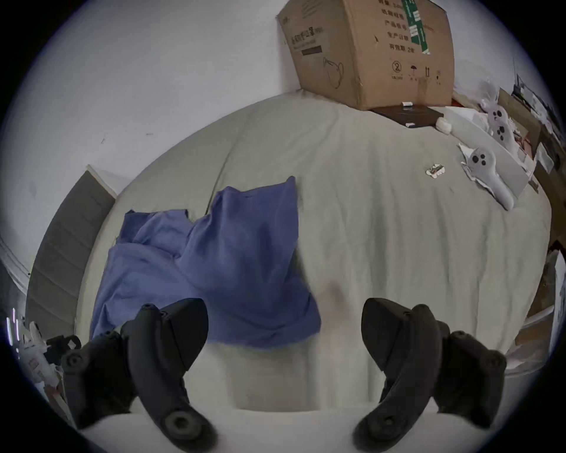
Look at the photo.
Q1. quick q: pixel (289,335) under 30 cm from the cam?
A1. Yes

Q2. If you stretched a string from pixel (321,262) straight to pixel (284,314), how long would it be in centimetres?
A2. Around 6.5 cm

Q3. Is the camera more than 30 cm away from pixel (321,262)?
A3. No

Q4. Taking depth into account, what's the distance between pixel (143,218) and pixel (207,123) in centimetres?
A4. Around 73.4 cm

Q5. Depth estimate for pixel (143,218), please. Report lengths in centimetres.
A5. Around 34.5 cm

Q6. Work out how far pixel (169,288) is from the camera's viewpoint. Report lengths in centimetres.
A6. Around 19.6 cm

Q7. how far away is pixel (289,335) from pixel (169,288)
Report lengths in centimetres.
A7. Around 18.2 cm

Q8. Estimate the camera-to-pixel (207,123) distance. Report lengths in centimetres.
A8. Around 79.3 cm

